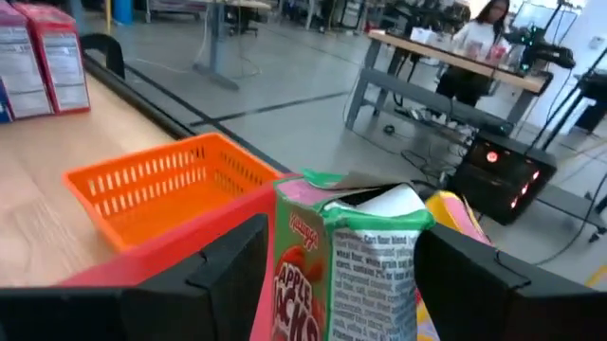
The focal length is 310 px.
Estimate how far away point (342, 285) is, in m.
0.083
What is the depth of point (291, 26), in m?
6.093
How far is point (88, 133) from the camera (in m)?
0.390
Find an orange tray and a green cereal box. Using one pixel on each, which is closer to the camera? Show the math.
Orange tray: pixel (142, 192), depth: about 29.8 cm
Green cereal box: pixel (353, 217), depth: about 8.0 cm
Comparison: 8.0 < 29.8
Answer: green cereal box
